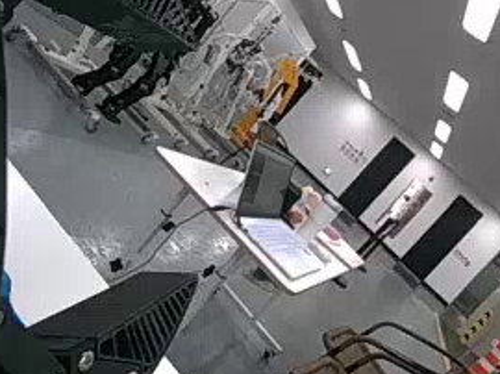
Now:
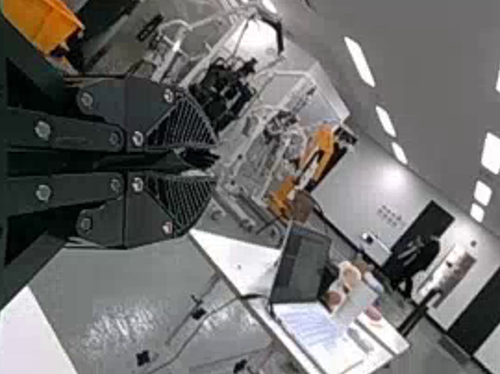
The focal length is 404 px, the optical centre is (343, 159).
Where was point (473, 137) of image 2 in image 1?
[436, 76]
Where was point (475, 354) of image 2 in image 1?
[425, 279]
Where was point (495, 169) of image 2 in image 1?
[456, 107]
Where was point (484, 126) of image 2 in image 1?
[448, 65]
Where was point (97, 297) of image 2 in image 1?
[62, 216]
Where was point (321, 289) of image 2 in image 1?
[284, 208]
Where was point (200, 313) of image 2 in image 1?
[170, 226]
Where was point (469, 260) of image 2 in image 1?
[426, 194]
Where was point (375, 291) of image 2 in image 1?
[334, 211]
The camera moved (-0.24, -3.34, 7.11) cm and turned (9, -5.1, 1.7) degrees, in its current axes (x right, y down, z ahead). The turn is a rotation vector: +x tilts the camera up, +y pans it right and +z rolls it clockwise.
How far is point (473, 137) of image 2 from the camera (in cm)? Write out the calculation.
Match in image 1: (436, 76)
Lens distortion: small
Corrected for the turn = (436, 76) rotated by (-9, 5.1, -1.7) degrees = (471, 136)
Disparity in x = 471 − 473 = -2 px, too small to triangulate
Depth ≈ 517.1 cm
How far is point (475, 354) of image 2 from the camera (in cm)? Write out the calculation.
Match in image 1: (425, 279)
Lens distortion: small
Corrected for the turn = (425, 279) rotated by (-9, 5.1, -1.7) degrees = (475, 353)
Disparity in y = 353 − 354 = -1 px, too small to triangulate
Depth ≈ 806.6 cm
